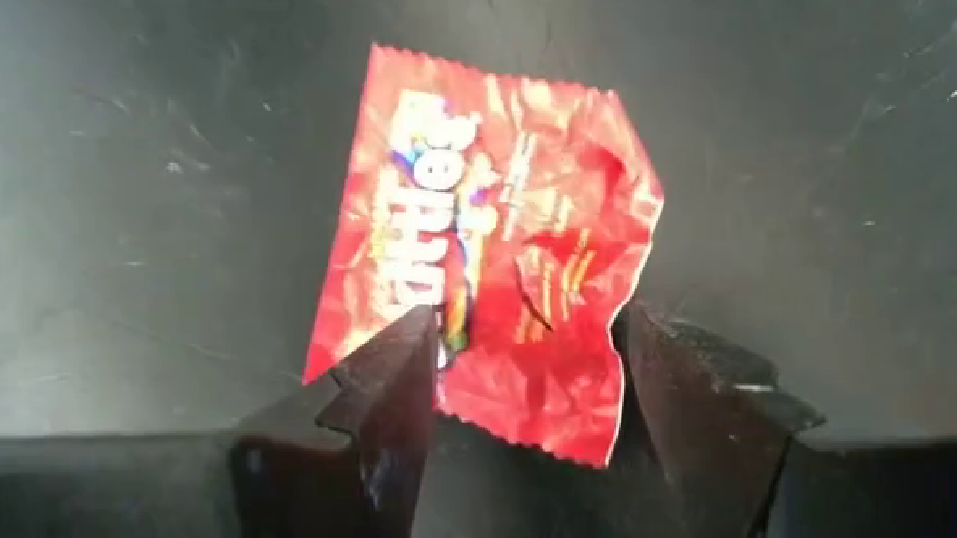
Input: How much left-right adjustment before the fingers are lined up with the red wrapped candy at (492, 247)?
Output: 8 millimeters to the left
Input: The red wrapped candy at (492, 247) — how far ahead of the fingertips along the approach axis?
Output: around 14 millimeters
Input: Up or down from the gripper's aim in the wrist cam: how far to the red wrapped candy at (492, 247)?
Output: 13 millimeters up
